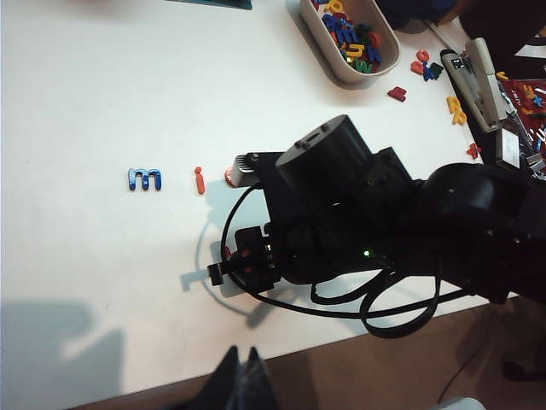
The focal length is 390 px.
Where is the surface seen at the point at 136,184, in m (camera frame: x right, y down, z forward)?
(-0.159, -0.023, 0.430)

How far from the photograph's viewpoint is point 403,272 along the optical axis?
0.247 meters

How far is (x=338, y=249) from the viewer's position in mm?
279

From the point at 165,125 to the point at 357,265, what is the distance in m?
0.304

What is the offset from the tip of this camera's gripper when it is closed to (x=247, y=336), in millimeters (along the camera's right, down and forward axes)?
(-26, 103, 324)

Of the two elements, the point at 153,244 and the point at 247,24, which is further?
the point at 247,24

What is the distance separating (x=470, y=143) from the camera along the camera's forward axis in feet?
2.180

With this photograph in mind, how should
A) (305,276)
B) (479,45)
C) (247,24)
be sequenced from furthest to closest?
(479,45)
(247,24)
(305,276)

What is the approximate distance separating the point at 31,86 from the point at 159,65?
0.145 metres

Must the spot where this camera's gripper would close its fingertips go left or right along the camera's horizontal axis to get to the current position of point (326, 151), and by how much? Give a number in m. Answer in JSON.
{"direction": "right", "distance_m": 0.037}

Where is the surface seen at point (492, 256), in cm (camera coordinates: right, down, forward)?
(11.2, 2.7, 20.5)

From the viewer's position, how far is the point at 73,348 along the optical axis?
358 mm

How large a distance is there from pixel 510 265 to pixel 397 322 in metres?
0.316

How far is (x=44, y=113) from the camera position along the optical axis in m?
0.420

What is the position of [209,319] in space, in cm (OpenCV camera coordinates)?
(-7.5, 11.9, 41.0)

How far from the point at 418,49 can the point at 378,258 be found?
0.574 metres

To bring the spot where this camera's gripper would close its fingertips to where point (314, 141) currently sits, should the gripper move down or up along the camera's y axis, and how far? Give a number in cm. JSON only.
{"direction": "up", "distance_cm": 7.8}

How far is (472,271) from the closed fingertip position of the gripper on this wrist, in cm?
16.5

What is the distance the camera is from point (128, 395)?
36.2 cm

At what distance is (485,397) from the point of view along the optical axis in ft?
4.620

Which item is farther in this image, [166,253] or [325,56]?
[325,56]

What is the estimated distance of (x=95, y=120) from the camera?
438 millimetres

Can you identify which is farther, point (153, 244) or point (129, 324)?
point (153, 244)

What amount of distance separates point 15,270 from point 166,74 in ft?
0.919

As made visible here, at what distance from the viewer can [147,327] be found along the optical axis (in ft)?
1.267

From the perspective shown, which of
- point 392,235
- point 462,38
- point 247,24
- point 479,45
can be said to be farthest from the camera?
point 462,38

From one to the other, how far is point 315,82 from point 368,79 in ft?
0.259
